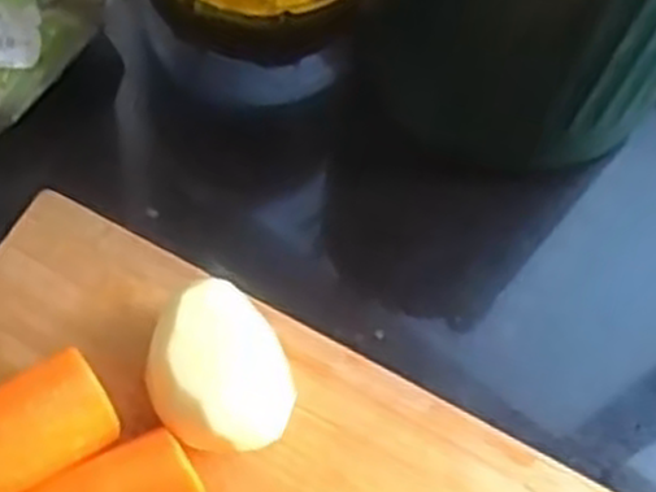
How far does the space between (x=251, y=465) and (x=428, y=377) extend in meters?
0.10

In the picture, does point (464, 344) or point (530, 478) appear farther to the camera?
point (464, 344)

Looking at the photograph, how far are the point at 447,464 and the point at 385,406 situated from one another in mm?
36

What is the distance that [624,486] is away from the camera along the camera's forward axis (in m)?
0.49

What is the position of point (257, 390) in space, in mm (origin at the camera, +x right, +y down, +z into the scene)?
(-29, 59, 425)

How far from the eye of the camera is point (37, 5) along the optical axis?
0.49 meters

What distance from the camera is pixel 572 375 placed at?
513 millimetres

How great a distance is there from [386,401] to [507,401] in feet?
0.22

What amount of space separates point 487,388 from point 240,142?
301mm

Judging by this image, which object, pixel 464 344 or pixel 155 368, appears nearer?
pixel 155 368

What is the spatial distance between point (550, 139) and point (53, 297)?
0.24 meters

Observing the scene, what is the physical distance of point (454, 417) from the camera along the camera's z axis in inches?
18.39

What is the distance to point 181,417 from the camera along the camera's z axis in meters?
0.42

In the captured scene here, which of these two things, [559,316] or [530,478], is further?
[559,316]

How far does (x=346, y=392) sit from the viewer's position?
18.21 inches

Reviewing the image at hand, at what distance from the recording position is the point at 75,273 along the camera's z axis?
47.4 cm

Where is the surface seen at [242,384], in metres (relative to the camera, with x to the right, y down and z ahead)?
(-0.035, 0.057, 0.421)

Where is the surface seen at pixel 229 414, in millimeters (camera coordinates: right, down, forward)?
(-40, 68, 415)

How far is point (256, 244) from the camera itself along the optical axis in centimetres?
75.4

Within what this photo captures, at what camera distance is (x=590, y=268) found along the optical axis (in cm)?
53.8

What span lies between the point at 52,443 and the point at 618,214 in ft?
1.02
